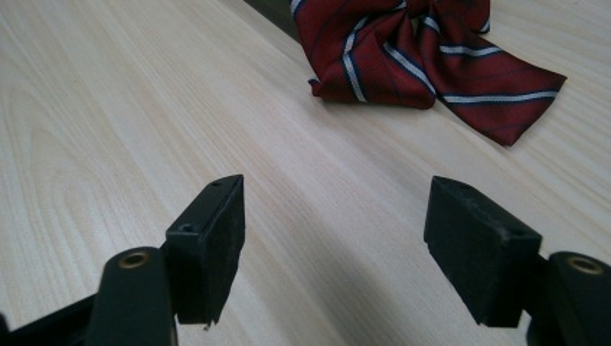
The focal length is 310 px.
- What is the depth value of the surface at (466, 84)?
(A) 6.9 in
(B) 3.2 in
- (A) 6.9 in
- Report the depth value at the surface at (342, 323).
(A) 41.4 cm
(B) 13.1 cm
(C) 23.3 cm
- (B) 13.1 cm
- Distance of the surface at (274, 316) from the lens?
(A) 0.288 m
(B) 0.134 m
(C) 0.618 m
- (B) 0.134 m
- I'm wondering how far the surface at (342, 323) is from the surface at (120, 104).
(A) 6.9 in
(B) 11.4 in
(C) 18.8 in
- (A) 6.9 in
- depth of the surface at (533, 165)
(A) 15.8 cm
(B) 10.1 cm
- (A) 15.8 cm
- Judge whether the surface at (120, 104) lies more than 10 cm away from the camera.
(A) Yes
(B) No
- (A) Yes
